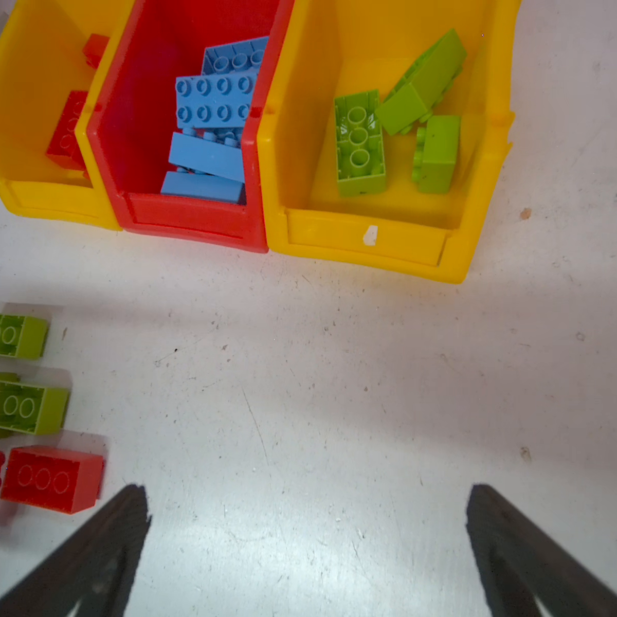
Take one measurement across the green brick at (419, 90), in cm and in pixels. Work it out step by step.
True size ≈ 7.3 cm
Opposite edges: (387, 132), (460, 40)
Size in the image = sqrt((460 - 387)^2 + (132 - 40)^2) = 117 px
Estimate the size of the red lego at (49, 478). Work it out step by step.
True size ≈ 6.9 cm
Opposite edges: (6, 471), (100, 487)
Size in the image = sqrt((100 - 6)^2 + (487 - 471)^2) = 95 px
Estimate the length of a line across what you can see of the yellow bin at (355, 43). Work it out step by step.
True size ≈ 12.4 cm
Opposite edges: (265, 102), (509, 145)
Size in the image = sqrt((509 - 265)^2 + (145 - 102)^2) = 248 px
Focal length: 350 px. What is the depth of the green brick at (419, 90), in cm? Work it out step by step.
Depth = focal length * true size / size in the image = 350 * 7.3 / 117 = 21.8 cm
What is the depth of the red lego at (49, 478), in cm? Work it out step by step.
Depth = focal length * true size / size in the image = 350 * 6.9 / 95 = 25.4 cm
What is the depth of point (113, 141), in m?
0.23
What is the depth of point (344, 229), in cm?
20.2
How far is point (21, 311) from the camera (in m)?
0.31
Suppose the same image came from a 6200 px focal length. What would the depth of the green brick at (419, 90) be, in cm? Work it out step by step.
Depth = focal length * true size / size in the image = 6200 * 7.3 / 117 = 386.8 cm
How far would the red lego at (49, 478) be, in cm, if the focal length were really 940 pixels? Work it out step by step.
Depth = focal length * true size / size in the image = 940 * 6.9 / 95 = 68.3 cm
